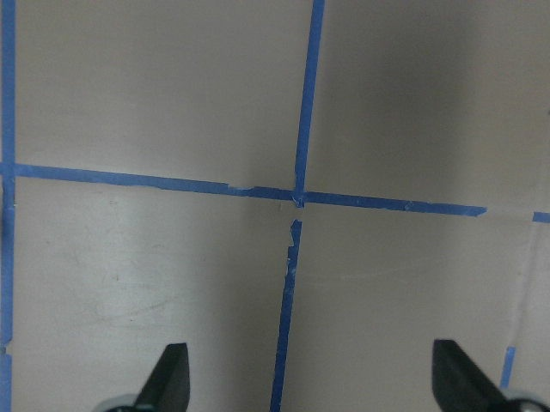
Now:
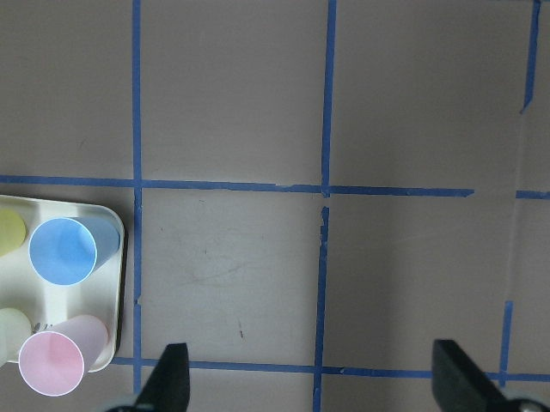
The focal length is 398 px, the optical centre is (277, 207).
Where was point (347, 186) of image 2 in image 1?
[329, 194]
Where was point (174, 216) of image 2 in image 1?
[69, 224]
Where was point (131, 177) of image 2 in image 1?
[0, 159]
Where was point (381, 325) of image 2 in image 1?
[357, 379]
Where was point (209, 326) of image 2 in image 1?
[118, 384]
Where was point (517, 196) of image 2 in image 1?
[534, 219]
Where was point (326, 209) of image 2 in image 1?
[298, 223]
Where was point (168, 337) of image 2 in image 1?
[54, 401]
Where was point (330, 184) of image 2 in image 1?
[306, 189]
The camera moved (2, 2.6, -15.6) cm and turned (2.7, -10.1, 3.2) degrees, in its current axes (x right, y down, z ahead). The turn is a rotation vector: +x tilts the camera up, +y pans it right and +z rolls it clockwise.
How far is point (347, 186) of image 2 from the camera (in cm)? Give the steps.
Same point in image 1: (329, 194)
Lens distortion: small
Corrected for the turn = (329, 194) rotated by (-2.7, 10.1, -3.2) degrees = (402, 208)
Disparity in x = 402 - 347 = 55 px
Pixels from centre = 402 - 277 = 125 px
Depth = (focal length * move right - pixels from centre * move ahead) / disparity = (398 * 2 - 125 * (-15.6)) / 55 = (796 - (-1950)) / 55 = 2746 / 55 = 49.9 cm
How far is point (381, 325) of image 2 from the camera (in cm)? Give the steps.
Same point in image 1: (357, 379)
Lens distortion: small
Corrected for the turn = (357, 379) rotated by (-2.7, 10.1, -3.2) degrees = (447, 405)
Disparity in y = 405 - 325 = 80 px
Pixels from centre = 405 - 207 = 198 px
Depth = (focal length * move down - pixels from centre * move ahead) / disparity = (398 * 2.6 - 198 * (-15.6)) / 80 = (1034.8 - (-3088.8)) / 80 = 4123.6 / 80 = 51.5 cm
